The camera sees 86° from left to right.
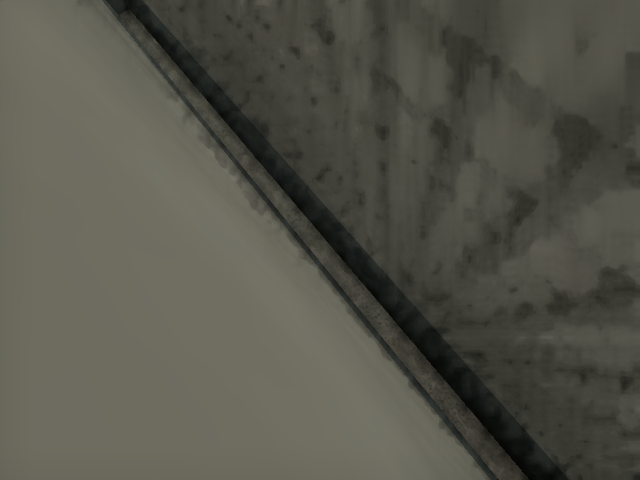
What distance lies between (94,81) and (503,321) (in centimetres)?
30.5

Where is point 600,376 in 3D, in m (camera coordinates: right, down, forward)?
(0.165, 0.080, 0.203)

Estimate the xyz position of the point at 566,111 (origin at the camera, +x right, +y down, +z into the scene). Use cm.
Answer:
(7.2, -3.7, 10.1)

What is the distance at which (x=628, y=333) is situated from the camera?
0.493 ft

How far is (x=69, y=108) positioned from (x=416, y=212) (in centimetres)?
24.8

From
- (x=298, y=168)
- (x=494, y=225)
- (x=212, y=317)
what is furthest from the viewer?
(x=298, y=168)

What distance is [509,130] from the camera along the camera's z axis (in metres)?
0.125

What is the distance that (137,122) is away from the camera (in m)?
0.111

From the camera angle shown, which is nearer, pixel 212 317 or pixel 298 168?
pixel 212 317

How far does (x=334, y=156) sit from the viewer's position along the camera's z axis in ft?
1.247

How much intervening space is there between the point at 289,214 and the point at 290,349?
195.0cm

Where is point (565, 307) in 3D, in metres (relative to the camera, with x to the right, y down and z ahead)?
(0.129, 0.035, 0.181)

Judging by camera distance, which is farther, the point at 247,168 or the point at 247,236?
the point at 247,168

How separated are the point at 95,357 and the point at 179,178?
8.8 centimetres

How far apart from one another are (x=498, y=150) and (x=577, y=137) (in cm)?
3.6

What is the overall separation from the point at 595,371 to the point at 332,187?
0.391 metres

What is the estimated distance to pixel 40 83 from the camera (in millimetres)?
59

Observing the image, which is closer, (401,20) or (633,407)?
(401,20)

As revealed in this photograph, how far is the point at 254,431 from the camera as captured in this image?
0.125 feet

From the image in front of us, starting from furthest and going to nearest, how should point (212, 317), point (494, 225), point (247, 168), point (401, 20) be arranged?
1. point (247, 168)
2. point (494, 225)
3. point (401, 20)
4. point (212, 317)

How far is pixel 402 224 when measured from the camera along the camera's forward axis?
33.8 centimetres

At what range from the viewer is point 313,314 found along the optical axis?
14.7cm

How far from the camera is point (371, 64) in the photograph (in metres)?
0.176
